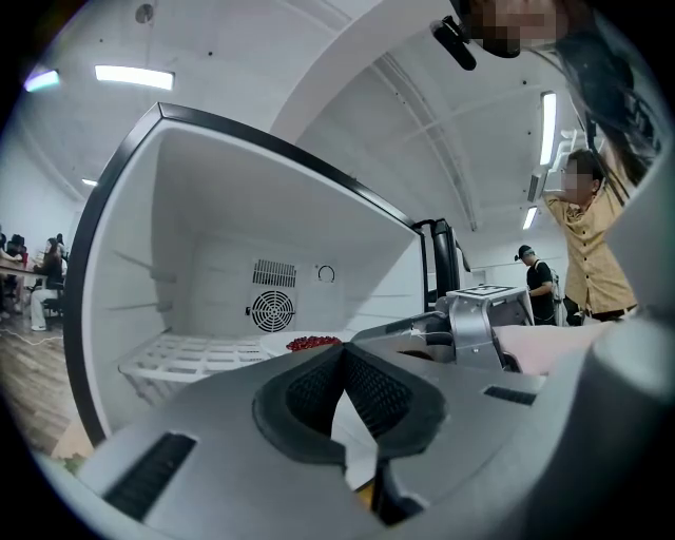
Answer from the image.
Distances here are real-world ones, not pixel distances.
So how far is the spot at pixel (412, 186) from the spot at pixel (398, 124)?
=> 1.35 meters.
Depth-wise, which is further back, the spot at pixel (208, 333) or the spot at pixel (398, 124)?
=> The spot at pixel (398, 124).
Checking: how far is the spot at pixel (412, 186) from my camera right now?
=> 2.81 meters.
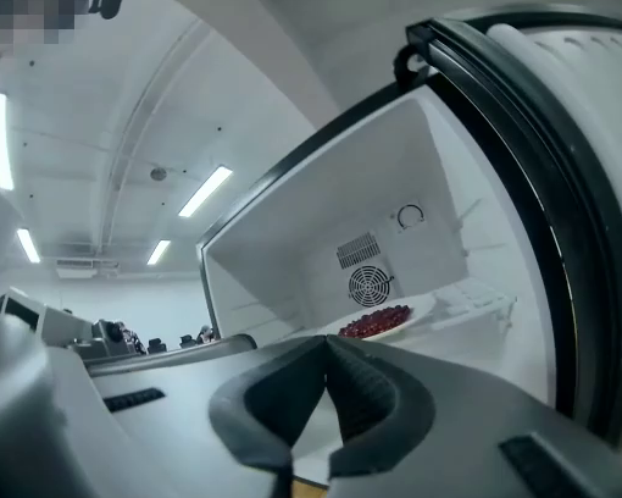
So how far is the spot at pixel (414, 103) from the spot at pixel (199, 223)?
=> 4.81 meters.
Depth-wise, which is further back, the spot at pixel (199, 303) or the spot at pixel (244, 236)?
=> The spot at pixel (199, 303).
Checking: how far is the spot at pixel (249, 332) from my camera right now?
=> 0.29 meters.
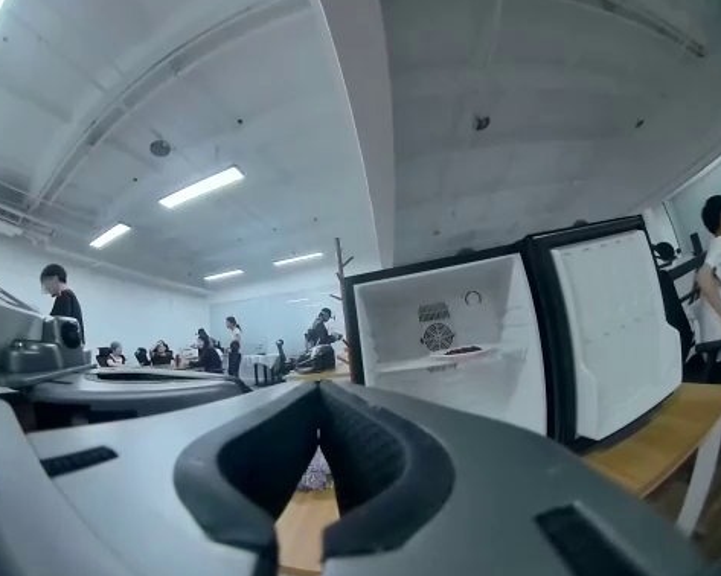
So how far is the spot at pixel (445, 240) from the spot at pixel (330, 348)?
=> 4.10 meters.
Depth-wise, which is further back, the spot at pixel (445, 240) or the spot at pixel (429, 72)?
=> The spot at pixel (445, 240).
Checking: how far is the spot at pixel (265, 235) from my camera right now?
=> 4.51 meters.
